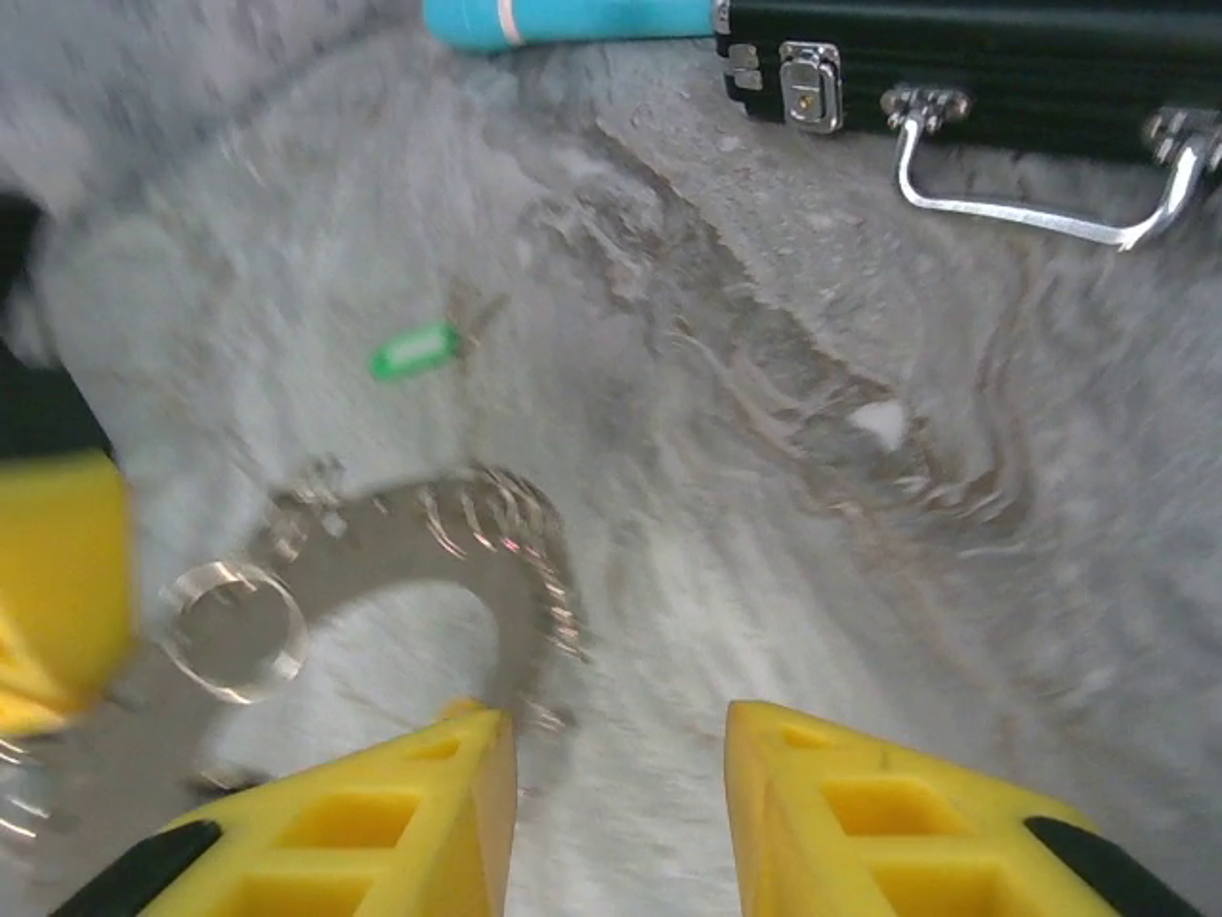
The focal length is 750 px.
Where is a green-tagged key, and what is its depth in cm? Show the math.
Pixel: (426, 348)
Endpoints: (371, 366), (459, 337)
Apparent size = sqrt((459 - 371)**2 + (366 - 337)**2) = 93 px
Physical size ~ 4.8 cm
Distance from the camera = focal length * physical size / apparent size = 750 * 4.8 / 93 = 38.7 cm
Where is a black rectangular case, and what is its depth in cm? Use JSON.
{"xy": [1079, 77], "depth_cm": 26.3}
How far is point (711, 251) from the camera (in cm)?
33.8
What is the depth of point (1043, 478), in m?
0.242
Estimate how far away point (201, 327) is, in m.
0.440
